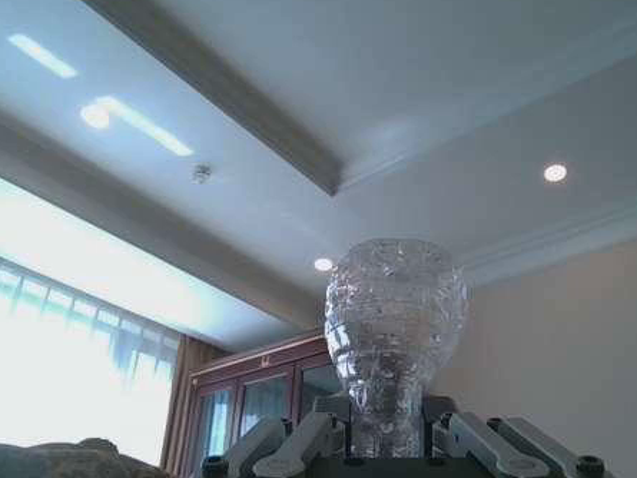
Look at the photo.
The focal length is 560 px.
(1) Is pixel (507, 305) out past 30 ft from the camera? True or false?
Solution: False
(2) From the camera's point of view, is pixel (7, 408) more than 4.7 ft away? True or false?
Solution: True
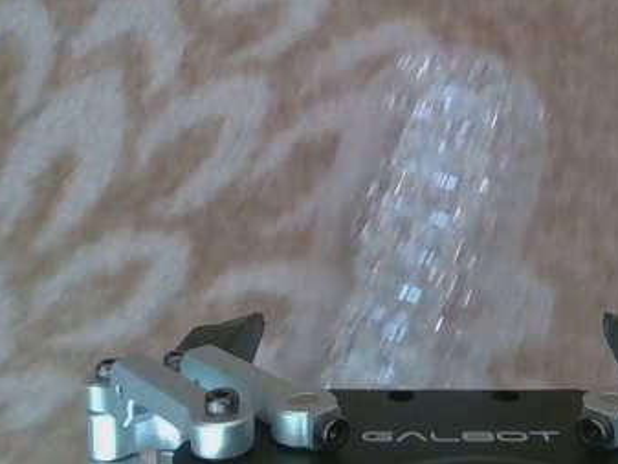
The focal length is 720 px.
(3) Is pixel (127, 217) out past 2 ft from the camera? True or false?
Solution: False
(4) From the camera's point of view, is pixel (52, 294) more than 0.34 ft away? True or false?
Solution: True
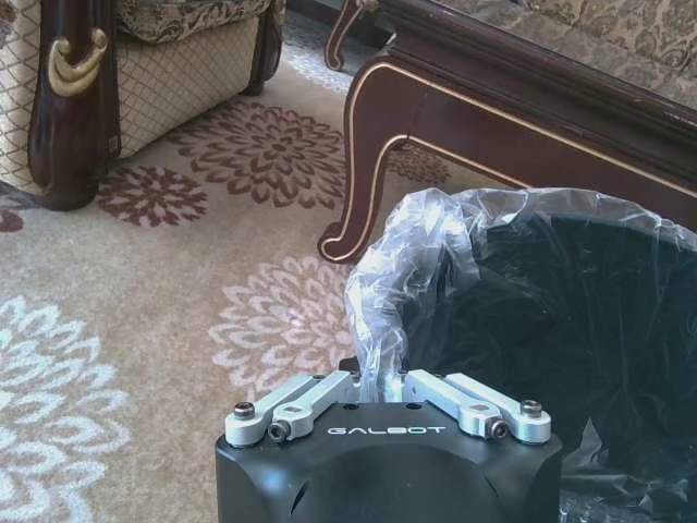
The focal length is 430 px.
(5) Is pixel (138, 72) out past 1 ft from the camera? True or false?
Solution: True
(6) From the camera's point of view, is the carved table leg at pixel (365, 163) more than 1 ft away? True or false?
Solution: True
